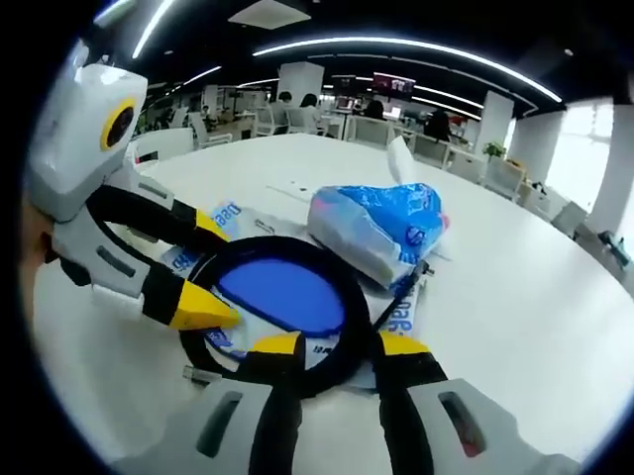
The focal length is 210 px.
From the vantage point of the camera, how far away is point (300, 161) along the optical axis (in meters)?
0.474

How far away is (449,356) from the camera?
12.4 cm

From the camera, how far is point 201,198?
27.2cm

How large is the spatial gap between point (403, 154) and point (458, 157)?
9.765 feet

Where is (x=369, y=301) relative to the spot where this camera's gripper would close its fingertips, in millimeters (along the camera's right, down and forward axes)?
(15, -10, 27)

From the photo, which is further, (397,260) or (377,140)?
(377,140)

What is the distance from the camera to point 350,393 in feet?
0.333

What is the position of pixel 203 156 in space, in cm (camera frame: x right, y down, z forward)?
(-38.2, -24.9, 48.5)

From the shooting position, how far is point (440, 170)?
67.1cm

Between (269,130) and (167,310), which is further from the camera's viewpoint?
(269,130)

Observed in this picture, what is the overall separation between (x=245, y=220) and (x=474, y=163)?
10.190 ft

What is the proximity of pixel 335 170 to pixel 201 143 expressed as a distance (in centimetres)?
197.8

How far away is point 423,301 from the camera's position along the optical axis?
169 millimetres

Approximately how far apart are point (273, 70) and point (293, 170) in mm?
5570

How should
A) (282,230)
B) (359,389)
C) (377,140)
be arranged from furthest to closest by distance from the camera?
(377,140), (282,230), (359,389)

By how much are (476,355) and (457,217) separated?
27.6cm

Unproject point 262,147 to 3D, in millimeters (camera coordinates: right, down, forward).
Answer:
(-230, -297, 584)

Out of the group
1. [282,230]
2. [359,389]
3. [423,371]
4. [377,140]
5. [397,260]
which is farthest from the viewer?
[377,140]

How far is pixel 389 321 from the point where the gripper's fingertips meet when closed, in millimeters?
25

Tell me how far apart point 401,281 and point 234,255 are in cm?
13.5

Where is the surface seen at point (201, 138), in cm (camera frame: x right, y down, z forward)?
(-137.6, -107.7, 164.3)

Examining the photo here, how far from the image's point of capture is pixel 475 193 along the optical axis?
0.514 m

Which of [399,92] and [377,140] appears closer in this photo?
[377,140]

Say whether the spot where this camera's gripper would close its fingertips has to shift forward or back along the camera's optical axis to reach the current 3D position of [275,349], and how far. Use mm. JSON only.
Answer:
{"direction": "back", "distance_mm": 43}

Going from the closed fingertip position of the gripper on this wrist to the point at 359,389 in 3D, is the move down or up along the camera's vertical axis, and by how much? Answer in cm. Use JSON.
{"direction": "down", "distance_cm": 3.4}

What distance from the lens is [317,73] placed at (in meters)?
4.088

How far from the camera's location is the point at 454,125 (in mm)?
4076
